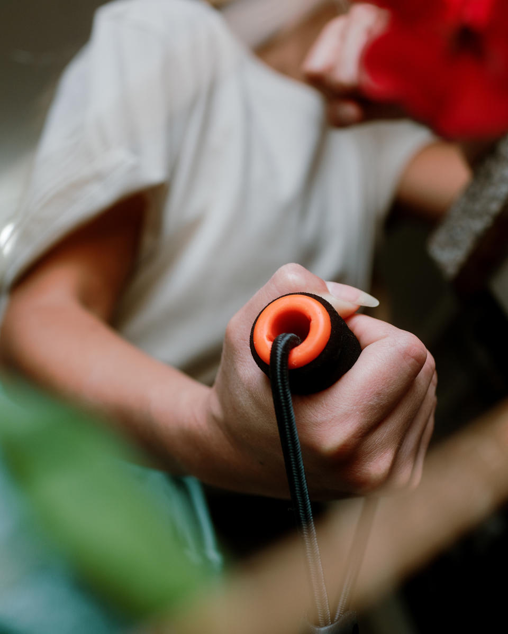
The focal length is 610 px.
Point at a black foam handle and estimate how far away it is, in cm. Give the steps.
Position in the image: (325, 361)
Opposite edges: (266, 375), (354, 336)
Apparent span = sqrt((354 - 266)^2 + (375 - 336)^2) = 96 px
Actual span: about 4.0 cm
Depth = focal length * actual span / apparent span = 610 * 4.0 / 96 = 25.4 cm
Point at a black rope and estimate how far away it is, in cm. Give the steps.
Position in the image: (298, 469)
Opposite edges: (277, 338), (323, 624)
Apparent span = sqrt((323 - 277)^2 + (624 - 338)^2) = 290 px
Actual span: about 12.0 cm
Depth = focal length * actual span / apparent span = 610 * 12.0 / 290 = 25.2 cm
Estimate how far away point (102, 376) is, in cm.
38.7
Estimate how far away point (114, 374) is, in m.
0.384
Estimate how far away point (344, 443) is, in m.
0.262
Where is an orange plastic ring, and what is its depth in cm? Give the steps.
Position in the image: (295, 323)
Opposite edges: (253, 333), (330, 323)
Apparent span = sqrt((330 - 253)^2 + (333 - 323)^2) = 78 px
Actual span: about 3.2 cm
Depth = focal length * actual span / apparent span = 610 * 3.2 / 78 = 25.0 cm
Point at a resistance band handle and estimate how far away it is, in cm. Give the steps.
Position in the image: (315, 338)
Opposite edges: (263, 309), (346, 370)
Apparent span = sqrt((346 - 263)^2 + (370 - 309)^2) = 103 px
Actual span: about 4.3 cm
Depth = focal length * actual span / apparent span = 610 * 4.3 / 103 = 25.5 cm
